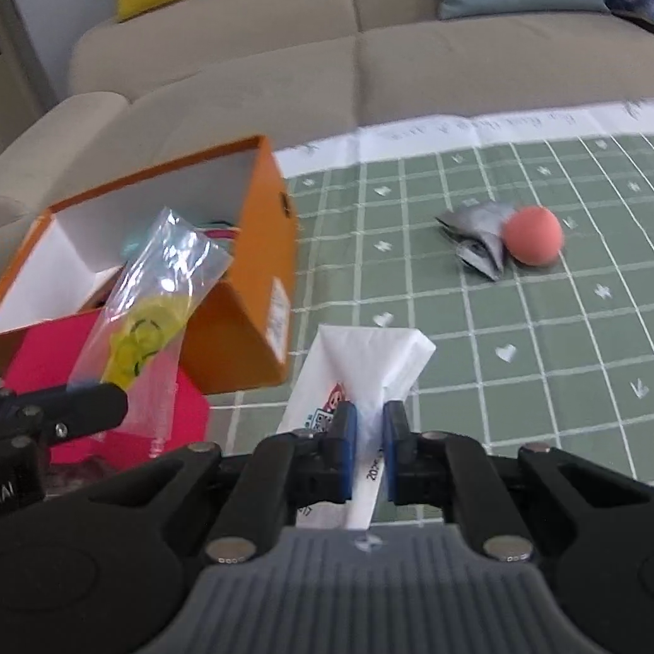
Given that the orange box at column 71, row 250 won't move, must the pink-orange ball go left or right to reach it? left
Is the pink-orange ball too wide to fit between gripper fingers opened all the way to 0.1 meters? no
